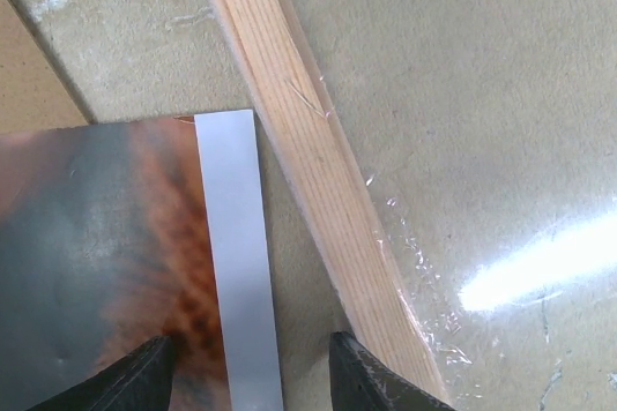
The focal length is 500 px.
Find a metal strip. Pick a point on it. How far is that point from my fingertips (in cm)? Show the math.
Where the fingertips would meet: pixel (251, 344), depth ≈ 14.8 cm
Metal strip: pixel (224, 128), depth ≈ 13.7 cm
Ahead = object depth - fingertip depth = 13.7 - 14.8 = -1.1 cm
Right of the fingertips ≈ -0.7 cm
Down from the fingertips ≈ -6.1 cm
Total distance = sqrt(ahead^2 + right^2 + down^2) = sqrt((-1.1)^2 + (-0.7)^2 + (-6.1)^2) = 6.2 cm
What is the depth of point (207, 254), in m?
0.14
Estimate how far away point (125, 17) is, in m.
0.13
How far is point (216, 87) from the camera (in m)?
0.14
